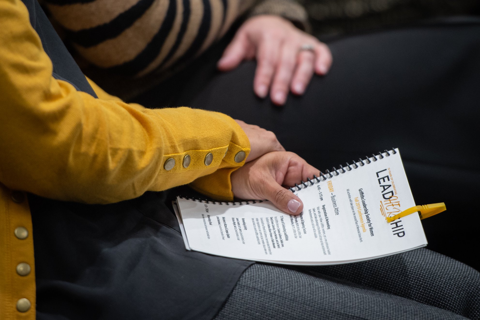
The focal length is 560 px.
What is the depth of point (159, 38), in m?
0.683
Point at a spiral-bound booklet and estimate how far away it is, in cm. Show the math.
Position in the image: (319, 222)
Edges: (183, 235), (414, 204)
Span in the image = sqrt((414 - 183)^2 + (235 - 204)^2) = 233 px
Real span ≈ 21.1 cm
Depth = focal length * real span / span in the image = 560 * 21.1 / 233 = 50.7 cm
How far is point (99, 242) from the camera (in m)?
0.473
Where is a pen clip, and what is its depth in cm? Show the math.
Position in the image: (421, 211)
Edges: (386, 218), (446, 207)
Span in the image = sqrt((446 - 386)^2 + (218 - 207)^2) = 61 px
Real span ≈ 5.3 cm
Depth = focal length * real span / span in the image = 560 * 5.3 / 61 = 48.7 cm
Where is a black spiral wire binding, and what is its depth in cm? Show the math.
Position in the image: (309, 180)
Edges: (180, 198), (395, 152)
Span in the image = sqrt((395 - 180)^2 + (198 - 152)^2) = 220 px
Real span ≈ 20.4 cm
Depth = focal length * real span / span in the image = 560 * 20.4 / 220 = 51.9 cm
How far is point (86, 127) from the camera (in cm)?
43.4
